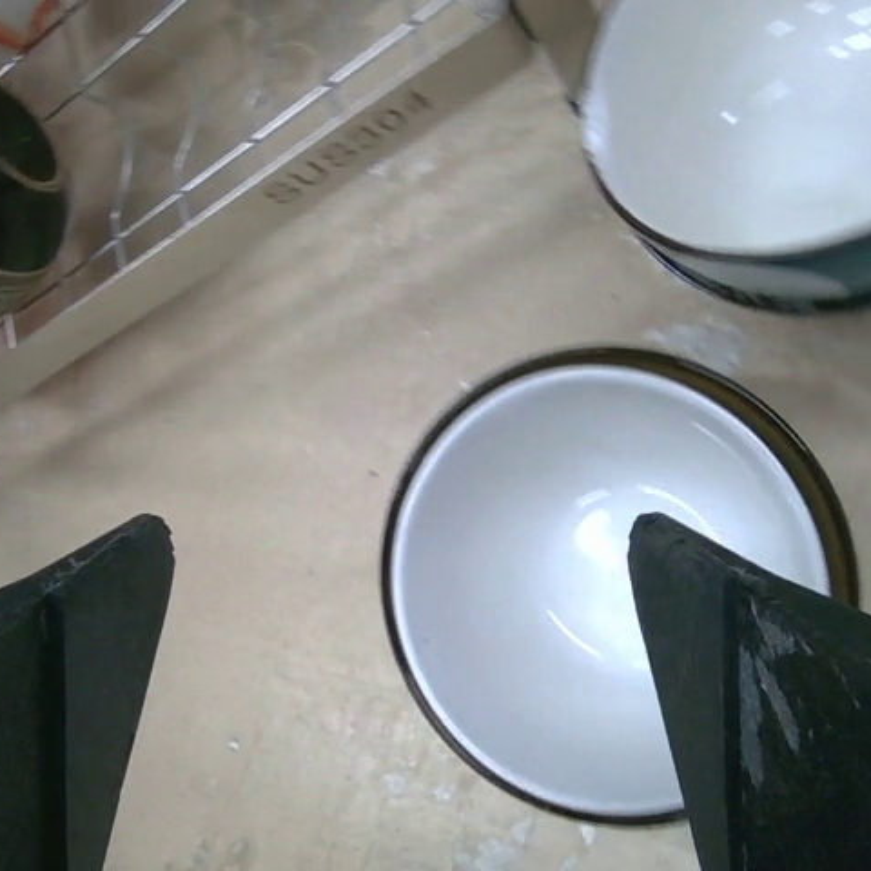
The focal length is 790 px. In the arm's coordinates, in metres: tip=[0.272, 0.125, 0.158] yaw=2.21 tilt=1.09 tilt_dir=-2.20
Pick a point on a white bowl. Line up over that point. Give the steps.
White bowl: at (605, 436)
Spot straight below the gripper: (587, 531)
Error right in the image ≈ 0.014 m
Error up in the image ≈ 0.026 m
Image right, in the arm's axes = (cos(yaw), sin(yaw)) = (cos(2.21), sin(2.21)) = (-0.597, 0.803)
Image up, in the arm's axes = (-sin(yaw), cos(yaw)) = (-0.803, -0.597)
Move = error right × image right + error up × image up = 0.014 × (-0.597, 0.803) + 0.026 × (-0.803, -0.597) = (-0.029, -0.004) m
Target = tip + move = (0.272, 0.125) + (-0.029, -0.004) = (0.243, 0.121) m
Distance to move = √((-0.029)² + (-0.004)²) = 0.029 m
Lined up before moving (within 0.02 m)? 0.029 ≥ 0.02, so no
